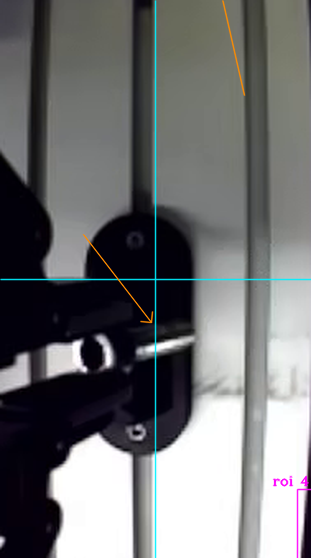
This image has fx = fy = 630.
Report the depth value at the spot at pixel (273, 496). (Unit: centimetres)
26.5 cm
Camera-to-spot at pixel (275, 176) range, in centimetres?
25.7 cm
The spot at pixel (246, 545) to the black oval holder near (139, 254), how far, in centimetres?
14.5 cm
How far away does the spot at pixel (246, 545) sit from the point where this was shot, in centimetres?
27.7 cm
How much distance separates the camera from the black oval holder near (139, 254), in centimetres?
26.3 cm
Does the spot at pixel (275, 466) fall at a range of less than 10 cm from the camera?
No
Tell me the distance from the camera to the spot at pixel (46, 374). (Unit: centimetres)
28.7 cm
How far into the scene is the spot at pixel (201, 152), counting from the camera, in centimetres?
26.4 cm
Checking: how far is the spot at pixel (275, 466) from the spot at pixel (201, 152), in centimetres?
14.0 cm
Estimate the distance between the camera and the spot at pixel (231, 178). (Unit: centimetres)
26.1 cm
